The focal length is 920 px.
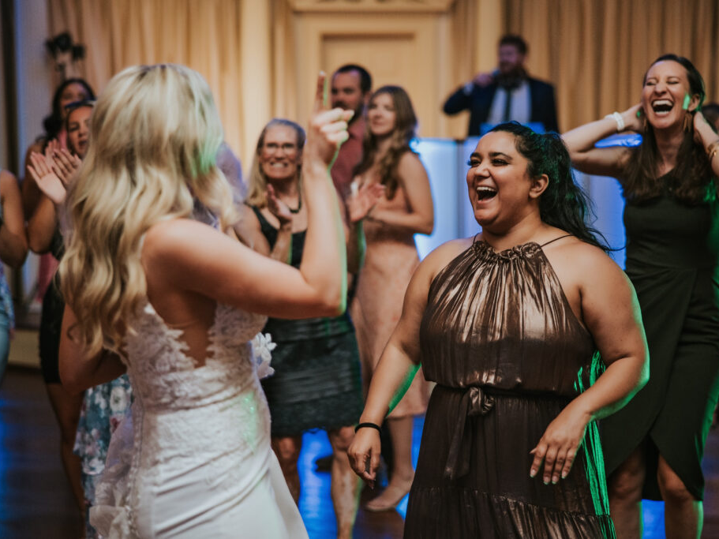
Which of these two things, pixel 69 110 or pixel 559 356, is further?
pixel 69 110

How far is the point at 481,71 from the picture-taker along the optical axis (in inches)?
376

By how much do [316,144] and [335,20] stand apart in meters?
8.49

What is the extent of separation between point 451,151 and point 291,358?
2557mm

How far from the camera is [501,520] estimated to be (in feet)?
6.67

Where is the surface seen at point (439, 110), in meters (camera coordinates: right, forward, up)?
(0.85, 9.79, 1.70)

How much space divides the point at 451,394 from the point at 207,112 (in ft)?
2.94

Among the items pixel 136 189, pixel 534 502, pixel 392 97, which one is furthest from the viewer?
pixel 392 97

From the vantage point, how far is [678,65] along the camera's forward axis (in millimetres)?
2964

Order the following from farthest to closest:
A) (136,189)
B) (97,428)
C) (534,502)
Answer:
(97,428)
(534,502)
(136,189)

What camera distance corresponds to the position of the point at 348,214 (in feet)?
11.2

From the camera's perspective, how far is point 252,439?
173cm

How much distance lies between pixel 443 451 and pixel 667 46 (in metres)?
8.48

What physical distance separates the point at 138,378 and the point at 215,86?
8.34m

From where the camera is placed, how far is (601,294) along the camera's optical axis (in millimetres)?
2063

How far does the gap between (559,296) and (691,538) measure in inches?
47.2

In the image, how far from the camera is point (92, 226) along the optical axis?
165cm

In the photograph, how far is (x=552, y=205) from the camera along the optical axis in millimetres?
2253

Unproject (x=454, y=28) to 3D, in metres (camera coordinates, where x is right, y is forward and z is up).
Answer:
(1.01, 9.72, 2.54)

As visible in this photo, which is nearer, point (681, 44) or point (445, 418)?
point (445, 418)

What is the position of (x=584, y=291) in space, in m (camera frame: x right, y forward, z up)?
(0.51, 2.07, -0.05)

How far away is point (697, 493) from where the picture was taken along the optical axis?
2.78 meters

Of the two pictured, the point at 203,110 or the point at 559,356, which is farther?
the point at 559,356
